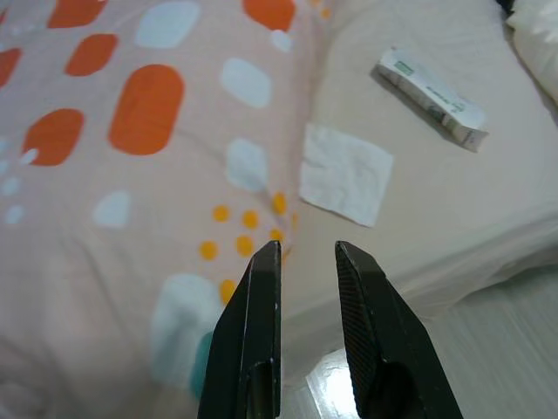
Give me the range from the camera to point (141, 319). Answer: About 21.9 centimetres from the camera.
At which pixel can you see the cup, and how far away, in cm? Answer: The camera can't see the cup from here.
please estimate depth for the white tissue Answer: 38.9 centimetres or so.
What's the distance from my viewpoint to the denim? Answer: I can't spot any denim.
